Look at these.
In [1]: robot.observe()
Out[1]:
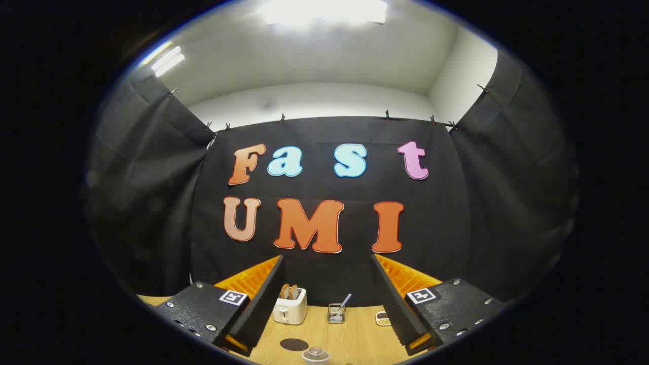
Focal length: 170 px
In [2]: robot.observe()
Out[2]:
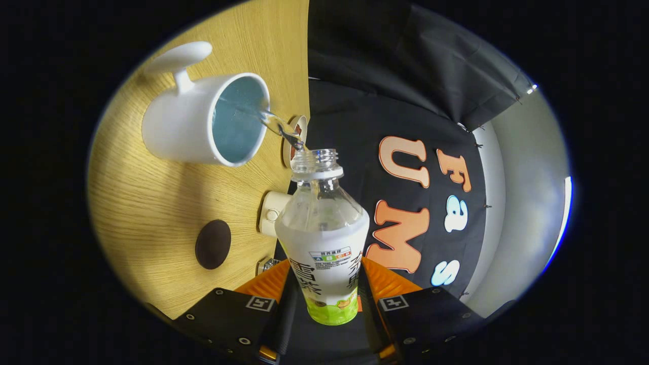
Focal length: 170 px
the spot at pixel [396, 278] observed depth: 95 mm
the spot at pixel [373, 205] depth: 637 mm
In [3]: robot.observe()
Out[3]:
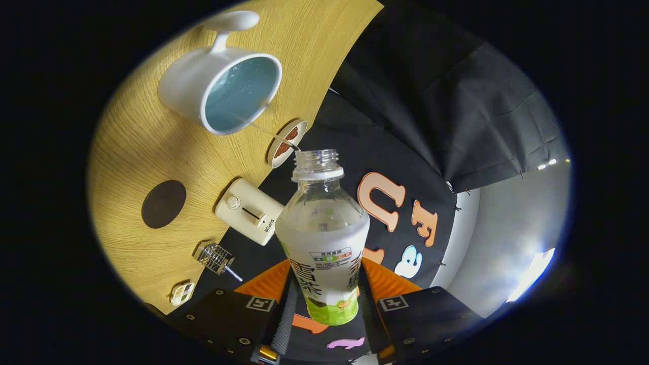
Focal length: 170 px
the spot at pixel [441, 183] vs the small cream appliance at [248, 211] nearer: the small cream appliance at [248, 211]
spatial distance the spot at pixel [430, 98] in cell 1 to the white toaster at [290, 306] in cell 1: 2996 mm
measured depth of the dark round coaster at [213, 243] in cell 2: 198 mm
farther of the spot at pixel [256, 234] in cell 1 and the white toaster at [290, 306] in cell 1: the spot at pixel [256, 234] in cell 1
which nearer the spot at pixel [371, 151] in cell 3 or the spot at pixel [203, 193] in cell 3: the spot at pixel [203, 193] in cell 3
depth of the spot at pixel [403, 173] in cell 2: 696 mm
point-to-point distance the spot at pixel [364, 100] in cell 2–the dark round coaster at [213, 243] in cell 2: 971 mm
